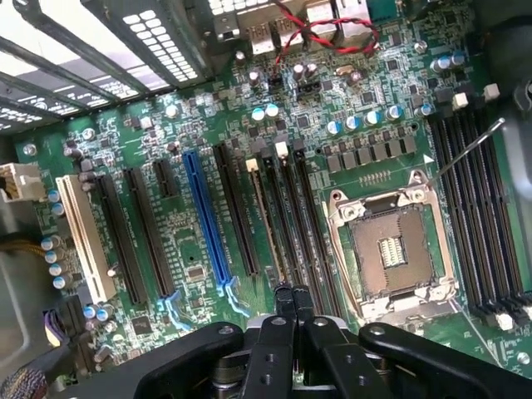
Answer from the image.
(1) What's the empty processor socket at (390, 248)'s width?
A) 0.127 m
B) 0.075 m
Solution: B
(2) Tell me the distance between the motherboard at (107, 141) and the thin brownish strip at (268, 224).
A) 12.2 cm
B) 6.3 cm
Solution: A
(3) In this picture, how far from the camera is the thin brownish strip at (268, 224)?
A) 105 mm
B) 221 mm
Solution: B
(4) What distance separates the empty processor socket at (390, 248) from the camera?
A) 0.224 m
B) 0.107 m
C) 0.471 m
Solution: A
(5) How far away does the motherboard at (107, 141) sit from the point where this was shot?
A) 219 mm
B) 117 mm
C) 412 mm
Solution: A
